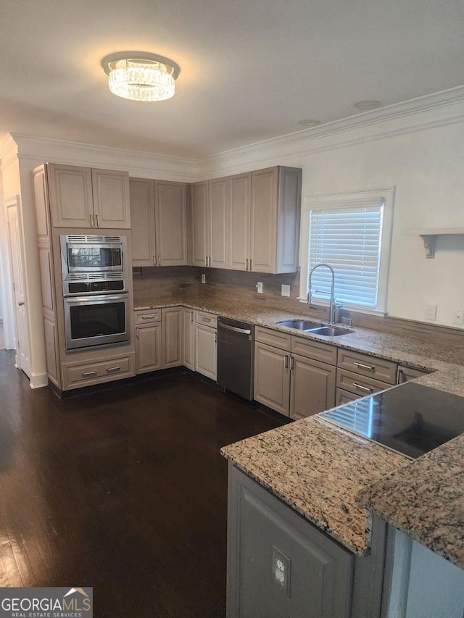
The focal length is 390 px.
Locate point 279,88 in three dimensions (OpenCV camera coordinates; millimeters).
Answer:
(332, -1545, 2727)

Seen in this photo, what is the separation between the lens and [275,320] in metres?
3.79

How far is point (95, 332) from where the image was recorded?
4.20m

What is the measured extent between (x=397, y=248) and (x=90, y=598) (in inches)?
120

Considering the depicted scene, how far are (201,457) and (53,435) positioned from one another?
53.4 inches

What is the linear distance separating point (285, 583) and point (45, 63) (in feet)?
9.55

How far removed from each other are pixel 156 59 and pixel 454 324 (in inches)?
105

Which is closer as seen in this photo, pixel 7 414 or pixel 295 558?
pixel 295 558

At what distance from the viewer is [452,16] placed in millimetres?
1835

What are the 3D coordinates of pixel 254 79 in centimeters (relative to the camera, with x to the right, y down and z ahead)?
(15, -152, 258)

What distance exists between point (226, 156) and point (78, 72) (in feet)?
8.34

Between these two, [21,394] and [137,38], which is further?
[21,394]

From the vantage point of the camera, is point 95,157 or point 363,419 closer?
point 363,419

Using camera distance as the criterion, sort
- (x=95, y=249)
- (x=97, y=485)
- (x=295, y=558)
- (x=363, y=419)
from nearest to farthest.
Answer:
(x=295, y=558) < (x=363, y=419) < (x=97, y=485) < (x=95, y=249)

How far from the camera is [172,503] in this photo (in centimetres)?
254

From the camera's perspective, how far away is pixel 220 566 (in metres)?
2.05

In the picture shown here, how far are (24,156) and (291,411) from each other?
3756 mm

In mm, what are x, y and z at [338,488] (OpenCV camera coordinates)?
(336, 569, 1236)

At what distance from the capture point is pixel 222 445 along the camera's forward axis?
327 cm

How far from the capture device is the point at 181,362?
502cm

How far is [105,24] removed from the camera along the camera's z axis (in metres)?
1.93

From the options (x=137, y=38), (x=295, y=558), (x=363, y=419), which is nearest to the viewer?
(x=295, y=558)

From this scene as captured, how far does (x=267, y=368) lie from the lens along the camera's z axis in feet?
12.2
